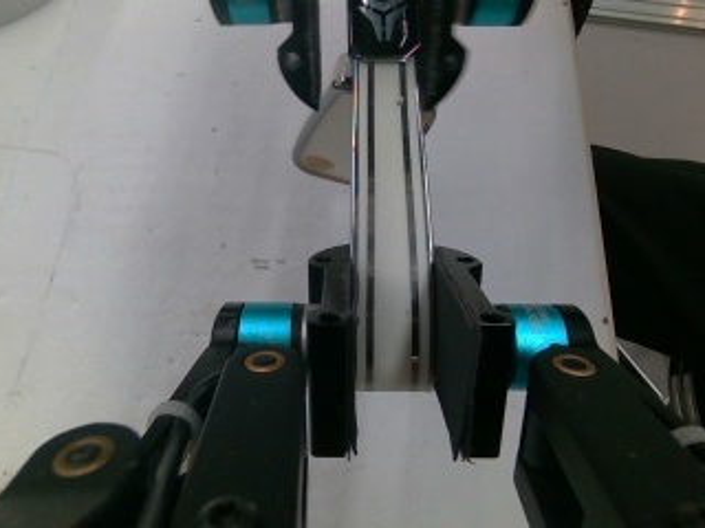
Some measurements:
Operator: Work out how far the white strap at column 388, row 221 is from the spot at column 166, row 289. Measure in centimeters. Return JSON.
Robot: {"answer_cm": 16.4}
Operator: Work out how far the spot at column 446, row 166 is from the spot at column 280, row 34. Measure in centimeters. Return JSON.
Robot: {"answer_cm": 13.0}
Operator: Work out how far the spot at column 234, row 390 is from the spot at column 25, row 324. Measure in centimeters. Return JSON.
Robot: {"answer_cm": 20.7}
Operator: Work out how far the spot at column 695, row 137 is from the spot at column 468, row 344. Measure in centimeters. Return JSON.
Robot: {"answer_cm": 104.9}
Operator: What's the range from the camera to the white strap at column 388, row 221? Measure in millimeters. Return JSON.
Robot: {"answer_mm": 94}
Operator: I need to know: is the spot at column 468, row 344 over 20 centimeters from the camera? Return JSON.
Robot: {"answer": false}
